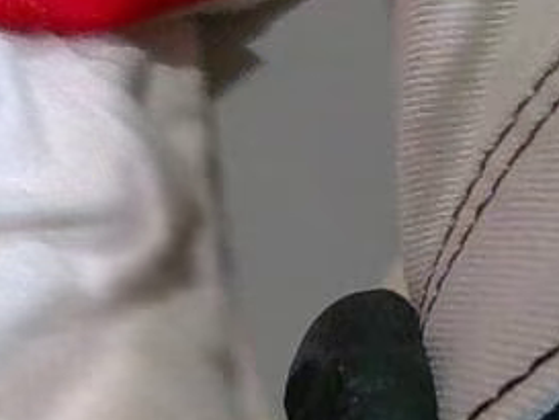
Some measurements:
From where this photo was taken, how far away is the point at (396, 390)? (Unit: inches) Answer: It's about 2.7 in away.
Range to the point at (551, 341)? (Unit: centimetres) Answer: Maybe 6.1 cm.
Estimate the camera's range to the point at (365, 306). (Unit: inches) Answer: 3.2 in.
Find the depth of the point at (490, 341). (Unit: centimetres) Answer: That's 6.6 cm.
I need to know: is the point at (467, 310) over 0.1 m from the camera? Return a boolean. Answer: false
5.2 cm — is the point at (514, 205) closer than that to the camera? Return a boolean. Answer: false
